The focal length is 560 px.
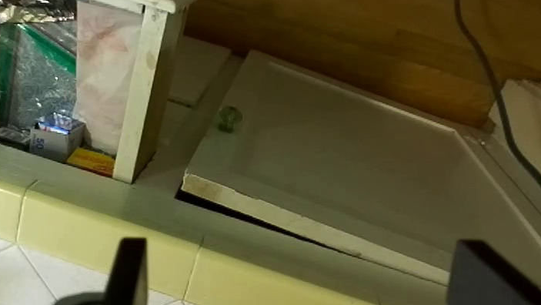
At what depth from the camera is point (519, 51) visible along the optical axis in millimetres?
1218

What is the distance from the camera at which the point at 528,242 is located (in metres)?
0.720

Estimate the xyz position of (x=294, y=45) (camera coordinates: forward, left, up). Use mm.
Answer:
(1235, -46, 225)

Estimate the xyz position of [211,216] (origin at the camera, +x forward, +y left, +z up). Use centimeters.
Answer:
(53.1, 5.6, -6.1)

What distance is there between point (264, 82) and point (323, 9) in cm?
27.8

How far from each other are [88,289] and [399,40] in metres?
0.921

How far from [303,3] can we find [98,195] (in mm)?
828

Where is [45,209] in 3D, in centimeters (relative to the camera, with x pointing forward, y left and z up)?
(44.7, 18.6, -4.6)

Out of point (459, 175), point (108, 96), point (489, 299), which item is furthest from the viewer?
point (459, 175)

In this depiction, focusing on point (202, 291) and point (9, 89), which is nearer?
point (202, 291)

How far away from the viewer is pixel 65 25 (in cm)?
57.4

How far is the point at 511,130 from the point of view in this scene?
112.0 cm

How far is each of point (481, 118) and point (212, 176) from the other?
0.857 meters

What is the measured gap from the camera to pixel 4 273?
47.7 centimetres

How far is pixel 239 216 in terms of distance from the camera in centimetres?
55.9

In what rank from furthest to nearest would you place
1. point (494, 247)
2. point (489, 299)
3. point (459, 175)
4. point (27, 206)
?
point (459, 175)
point (494, 247)
point (27, 206)
point (489, 299)

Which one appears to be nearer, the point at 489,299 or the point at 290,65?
the point at 489,299

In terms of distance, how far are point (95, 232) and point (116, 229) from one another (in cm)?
1.9

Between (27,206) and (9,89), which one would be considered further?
(9,89)

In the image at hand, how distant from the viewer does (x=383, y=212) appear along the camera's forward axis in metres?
0.638

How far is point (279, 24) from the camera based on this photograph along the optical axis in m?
1.224

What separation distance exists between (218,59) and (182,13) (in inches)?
22.68

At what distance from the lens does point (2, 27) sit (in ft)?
1.930
